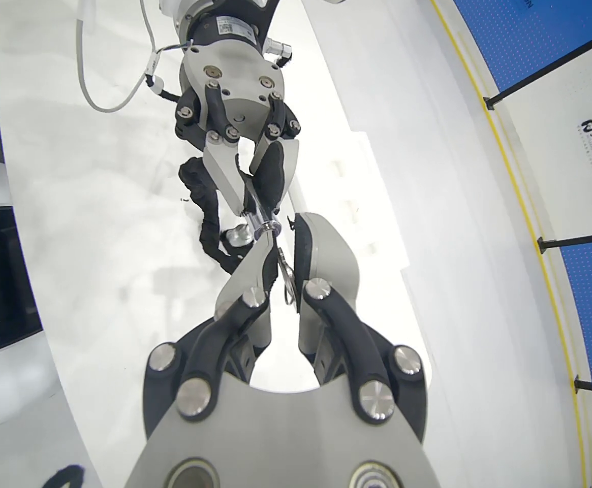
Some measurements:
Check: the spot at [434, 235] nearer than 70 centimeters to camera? no
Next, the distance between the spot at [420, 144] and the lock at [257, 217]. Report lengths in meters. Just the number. 1.776
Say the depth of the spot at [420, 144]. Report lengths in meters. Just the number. 1.570
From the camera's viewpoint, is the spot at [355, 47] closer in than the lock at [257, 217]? no
